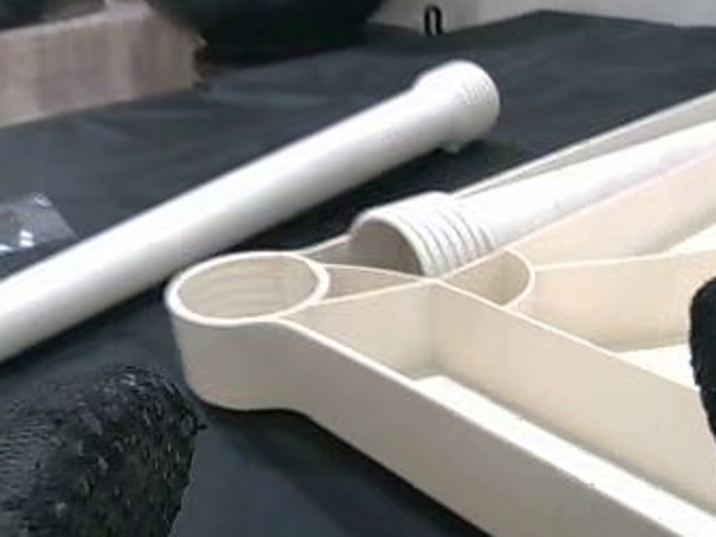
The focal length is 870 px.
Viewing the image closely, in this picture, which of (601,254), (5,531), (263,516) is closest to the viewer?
(5,531)

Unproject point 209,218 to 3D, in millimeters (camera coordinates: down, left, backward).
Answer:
(-23, 68, -403)

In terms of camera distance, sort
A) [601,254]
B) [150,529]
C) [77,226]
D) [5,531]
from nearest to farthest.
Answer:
[5,531] → [150,529] → [601,254] → [77,226]

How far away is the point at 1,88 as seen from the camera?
3.661ft

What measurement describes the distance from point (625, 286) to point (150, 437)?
231 millimetres

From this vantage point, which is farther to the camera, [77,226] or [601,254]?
[77,226]

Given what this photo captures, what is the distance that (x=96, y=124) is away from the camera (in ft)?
2.16

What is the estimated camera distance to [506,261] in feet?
0.99

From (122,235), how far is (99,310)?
35 millimetres

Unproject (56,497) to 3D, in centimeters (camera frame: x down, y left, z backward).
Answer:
(1.9, 2.4, -7.1)

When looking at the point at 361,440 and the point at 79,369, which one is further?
the point at 79,369

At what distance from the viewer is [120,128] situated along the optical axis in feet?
2.09

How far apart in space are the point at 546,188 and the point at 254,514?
0.586 ft

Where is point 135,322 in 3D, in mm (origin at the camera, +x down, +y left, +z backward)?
(23, 92, -364)

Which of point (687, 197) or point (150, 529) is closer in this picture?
point (150, 529)

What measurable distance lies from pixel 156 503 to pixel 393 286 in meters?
0.20

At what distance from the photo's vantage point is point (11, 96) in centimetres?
112.5

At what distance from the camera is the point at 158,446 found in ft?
0.30

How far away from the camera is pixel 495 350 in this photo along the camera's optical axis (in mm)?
274

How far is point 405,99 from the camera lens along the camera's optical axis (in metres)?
0.51

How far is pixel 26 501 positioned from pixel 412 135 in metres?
0.44

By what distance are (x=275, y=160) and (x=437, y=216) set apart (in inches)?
5.74

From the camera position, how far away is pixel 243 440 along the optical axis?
0.28 meters
